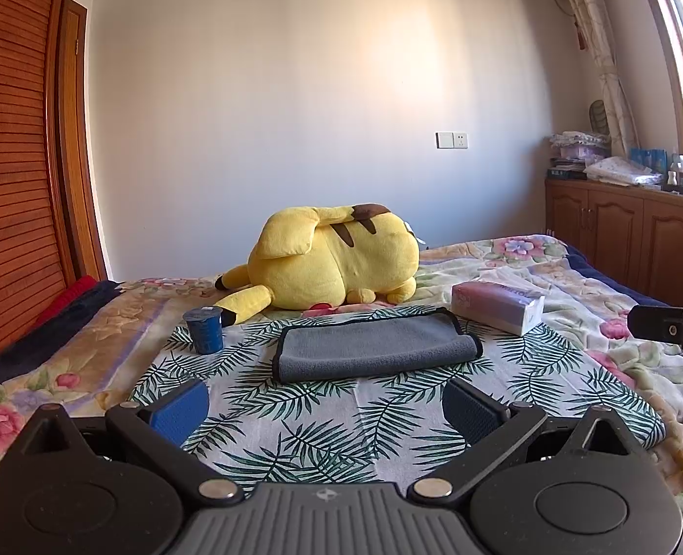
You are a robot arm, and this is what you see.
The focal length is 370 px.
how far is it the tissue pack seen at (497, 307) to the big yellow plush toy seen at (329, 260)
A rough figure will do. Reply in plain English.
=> distance from the tissue pack seen at (497, 307) to the big yellow plush toy seen at (329, 260) is roughly 36 cm
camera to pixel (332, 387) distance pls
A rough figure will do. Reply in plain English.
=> The depth of pixel (332, 387) is 45 cm.
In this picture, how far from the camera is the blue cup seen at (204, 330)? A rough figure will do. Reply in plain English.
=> The blue cup seen at (204, 330) is at a depth of 55 cm.
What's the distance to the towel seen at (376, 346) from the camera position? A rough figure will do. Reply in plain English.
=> The camera is separated from the towel seen at (376, 346) by 54 cm.
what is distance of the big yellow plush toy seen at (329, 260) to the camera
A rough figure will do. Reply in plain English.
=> The big yellow plush toy seen at (329, 260) sits 77 cm from the camera.
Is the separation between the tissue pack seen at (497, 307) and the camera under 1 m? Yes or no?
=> yes
